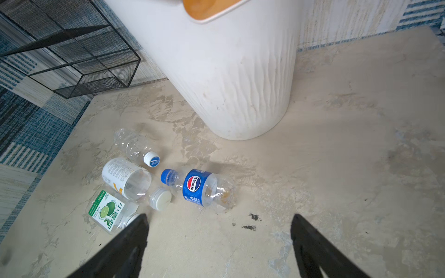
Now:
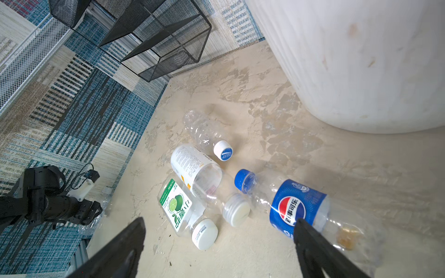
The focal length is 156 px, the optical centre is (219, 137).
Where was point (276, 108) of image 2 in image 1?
[191, 126]
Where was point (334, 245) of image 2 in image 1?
[218, 202]
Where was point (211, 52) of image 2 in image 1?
[141, 77]
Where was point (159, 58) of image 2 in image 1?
[81, 75]
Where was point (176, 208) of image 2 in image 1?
[109, 213]
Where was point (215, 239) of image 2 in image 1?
hidden
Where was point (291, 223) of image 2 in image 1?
[193, 190]
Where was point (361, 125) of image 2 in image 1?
[231, 136]
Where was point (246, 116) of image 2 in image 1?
[171, 132]
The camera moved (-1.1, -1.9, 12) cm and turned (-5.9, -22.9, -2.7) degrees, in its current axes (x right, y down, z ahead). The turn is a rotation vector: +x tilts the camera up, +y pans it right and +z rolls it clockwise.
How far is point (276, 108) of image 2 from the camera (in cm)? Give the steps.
Match in image 1: (191, 126)
Lens distortion: small
With the camera's turn undone = (191, 126) rotated by (5.9, 22.9, 2.7) degrees = (255, 109)
Parallax in x = 255 - 276 = -21 px
Pixels from centre = 255 - 219 = 36 px
Depth = (focal length * move right - pixels from centre * move ahead) / parallax = (156 * (-1.1) - 36 * 12) / (-21) = (-171.6 - 432) / (-21) = -603.6 / (-21) = 28.7 cm
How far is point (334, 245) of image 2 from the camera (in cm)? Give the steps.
Match in image 1: (218, 202)
Lens distortion: small, but non-square pixels can throw off triangulation
Depth: about 16.5 cm
